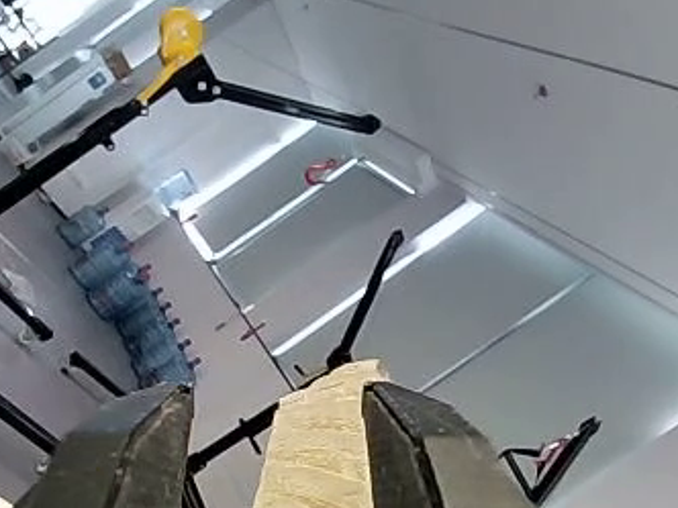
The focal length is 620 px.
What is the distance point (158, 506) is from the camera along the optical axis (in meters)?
0.076

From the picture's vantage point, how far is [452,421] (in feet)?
0.261

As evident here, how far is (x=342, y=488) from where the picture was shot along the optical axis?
0.405ft

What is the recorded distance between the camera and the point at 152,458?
0.075 meters
